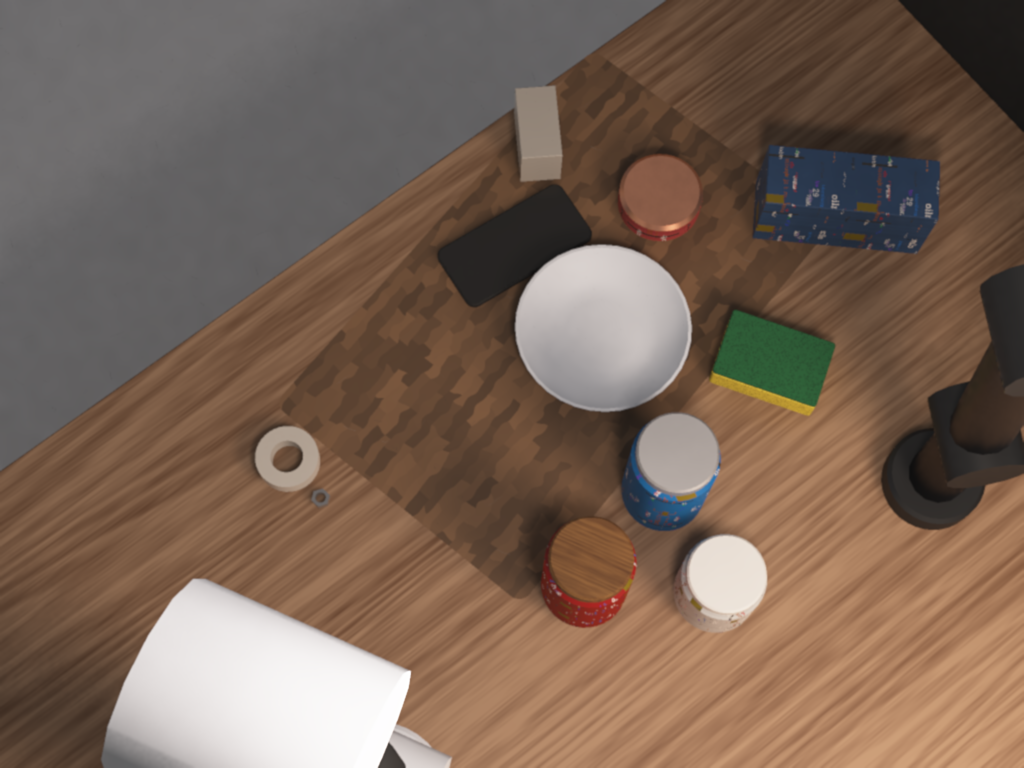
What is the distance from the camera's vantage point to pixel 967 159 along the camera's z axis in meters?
1.812

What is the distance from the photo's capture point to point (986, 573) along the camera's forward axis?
66.21 inches

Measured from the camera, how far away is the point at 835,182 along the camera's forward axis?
1701mm

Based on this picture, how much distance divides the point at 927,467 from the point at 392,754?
2.041 ft

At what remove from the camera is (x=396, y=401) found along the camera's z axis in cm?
172.7

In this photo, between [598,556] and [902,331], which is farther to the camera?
[902,331]

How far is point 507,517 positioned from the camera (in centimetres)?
169.3

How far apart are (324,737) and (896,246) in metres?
1.118

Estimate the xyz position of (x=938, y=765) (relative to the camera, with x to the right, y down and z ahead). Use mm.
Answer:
(400, 358, 1627)

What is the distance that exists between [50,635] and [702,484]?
2.090 ft

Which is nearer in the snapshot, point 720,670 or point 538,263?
point 720,670

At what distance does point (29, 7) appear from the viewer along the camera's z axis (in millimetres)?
2891

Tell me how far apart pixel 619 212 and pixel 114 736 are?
1072 mm

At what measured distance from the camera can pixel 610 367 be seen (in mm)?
1736

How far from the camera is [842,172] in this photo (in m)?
1.705

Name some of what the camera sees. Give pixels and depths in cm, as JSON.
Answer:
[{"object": "jar", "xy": [670, 471], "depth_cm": 155.2}, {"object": "block", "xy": [538, 133], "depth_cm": 175.2}]

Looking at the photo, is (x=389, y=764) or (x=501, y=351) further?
(x=501, y=351)

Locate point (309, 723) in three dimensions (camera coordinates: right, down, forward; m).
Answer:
(-0.094, 0.157, 0.803)
